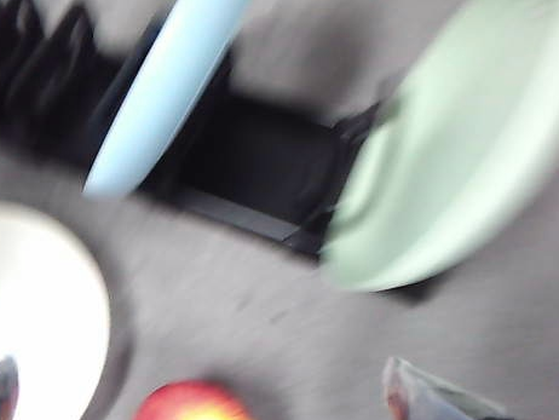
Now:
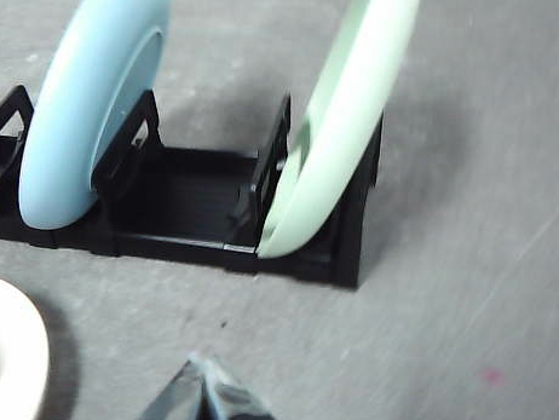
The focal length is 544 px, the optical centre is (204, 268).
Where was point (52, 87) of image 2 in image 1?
[144, 98]
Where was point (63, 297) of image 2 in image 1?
[120, 252]
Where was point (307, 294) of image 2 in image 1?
[366, 301]
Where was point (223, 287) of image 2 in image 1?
[280, 275]
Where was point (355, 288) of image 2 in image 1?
[416, 305]
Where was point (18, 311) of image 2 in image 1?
[77, 273]
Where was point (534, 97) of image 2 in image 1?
out of view
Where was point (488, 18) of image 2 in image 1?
out of view
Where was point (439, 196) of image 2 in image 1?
[529, 209]
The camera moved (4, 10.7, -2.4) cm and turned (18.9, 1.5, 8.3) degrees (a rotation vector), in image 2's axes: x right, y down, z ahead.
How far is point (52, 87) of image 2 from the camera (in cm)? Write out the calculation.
Match in image 1: (144, 98)
Lens distortion: small
Corrected for the turn = (144, 98) rotated by (-18.9, -1.5, -8.3) degrees = (122, 293)
Parallax in y = 293 - 87 = 206 px
Pixels from centre = 293 - 268 = 25 px
Depth = (focal length * move down - pixels from centre * move ahead) / parallax = (544 * 10.7 - 25 * (-2.4)) / 206 = (5820.8 - (-60)) / 206 = 5880.8 / 206 = 28.5 cm
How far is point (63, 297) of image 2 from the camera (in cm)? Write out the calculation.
Match in image 1: (120, 252)
Lens distortion: small
Corrected for the turn = (120, 252) rotated by (-18.9, -1.5, -8.3) degrees = (113, 451)
Parallax in y = 451 - 297 = 154 px
Pixels from centre = 451 - 268 = 183 px
Depth = (focal length * move down - pixels from centre * move ahead) / parallax = (544 * 10.7 - 183 * (-2.4)) / 154 = (5820.8 - (-439.2)) / 154 = 6260 / 154 = 40.6 cm
